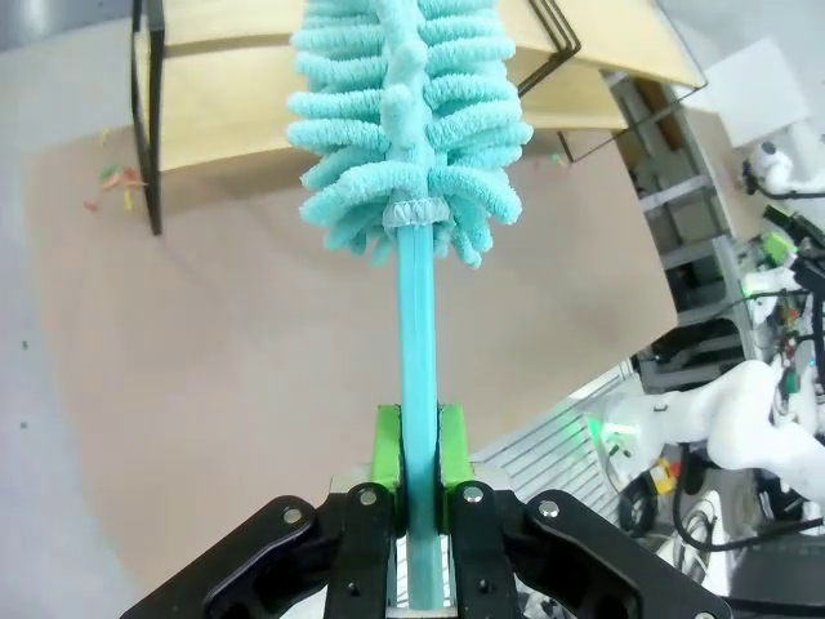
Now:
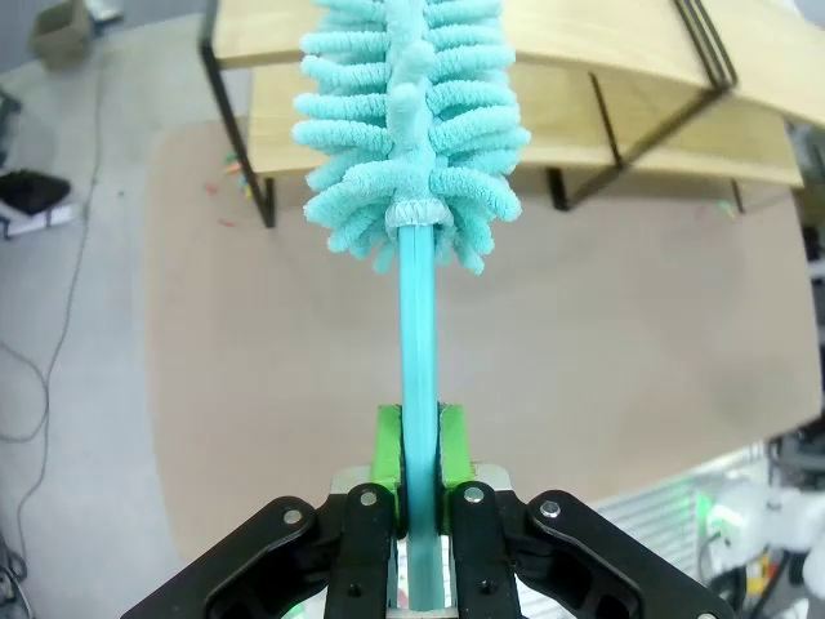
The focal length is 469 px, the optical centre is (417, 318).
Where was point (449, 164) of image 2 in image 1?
moved
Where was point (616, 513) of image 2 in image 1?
[520, 449]
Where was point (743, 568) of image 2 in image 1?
[647, 474]
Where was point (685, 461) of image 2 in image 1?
[571, 382]
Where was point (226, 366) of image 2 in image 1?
[138, 382]
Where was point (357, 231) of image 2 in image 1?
moved
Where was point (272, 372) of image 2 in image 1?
[185, 376]
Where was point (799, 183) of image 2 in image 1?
[626, 129]
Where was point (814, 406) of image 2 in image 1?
[671, 318]
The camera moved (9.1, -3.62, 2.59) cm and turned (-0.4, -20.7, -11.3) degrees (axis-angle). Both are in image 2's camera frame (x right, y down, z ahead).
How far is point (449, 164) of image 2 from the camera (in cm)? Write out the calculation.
Match in image 1: it moved, so can't triangulate
Depth ≈ 12.8 cm
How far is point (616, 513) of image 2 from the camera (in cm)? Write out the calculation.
Match in image 1: (520, 449)
Lens distortion: too large to triangulate
Depth ≈ 75.6 cm
